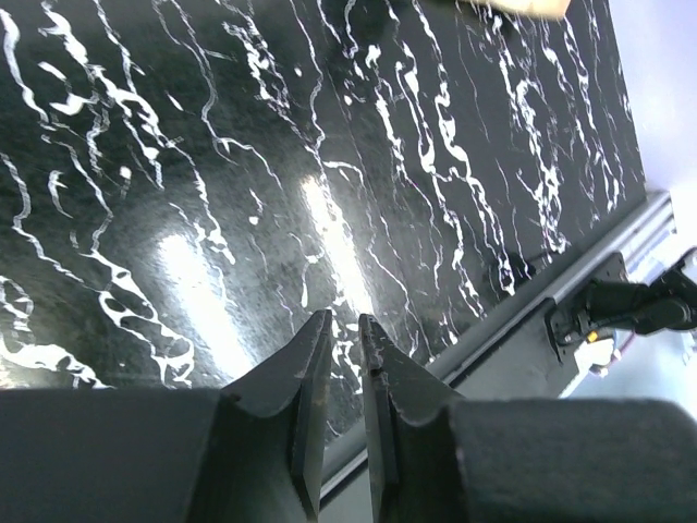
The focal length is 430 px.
Estimate the real-world distance between the spot at pixel <279, 40> and the spot at pixel <111, 60>. It comes to 0.123 m.
Which is closer: the spot at pixel <427, 59>, the spot at pixel <303, 472>? The nearer one is the spot at pixel <303, 472>.
How far do you reckon the spot at pixel <427, 59> is from the spot at pixel <41, 126>? 0.329 m
Any idea how far the spot at pixel <630, 439> is from the spot at pixel <606, 56>? Close to 0.735 m.
What's the camera's distance to the spot at pixel <279, 40>? Close to 0.329 m.
Answer this for the image: the spot at pixel <630, 439> closer to the camera than the spot at pixel <111, 60>? Yes.
What's the camera depth reading for the spot at pixel <41, 126>? It's about 0.247 m away.
What distance is the spot at pixel <606, 56> from the camera at? Approximately 0.601 m.
